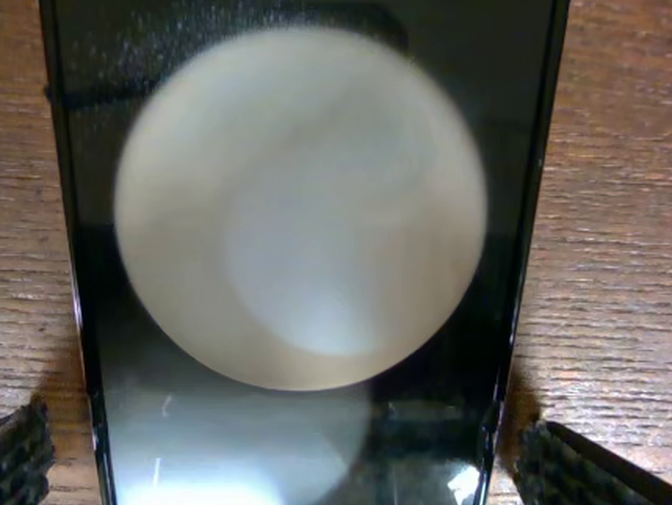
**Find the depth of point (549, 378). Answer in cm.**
About 9.7 centimetres.

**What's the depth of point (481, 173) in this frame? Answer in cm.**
About 8.4 centimetres.

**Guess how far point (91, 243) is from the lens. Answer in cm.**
About 8.2 centimetres.

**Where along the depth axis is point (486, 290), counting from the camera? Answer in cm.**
About 9.0 centimetres.

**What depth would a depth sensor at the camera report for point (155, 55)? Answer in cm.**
About 7.5 centimetres.

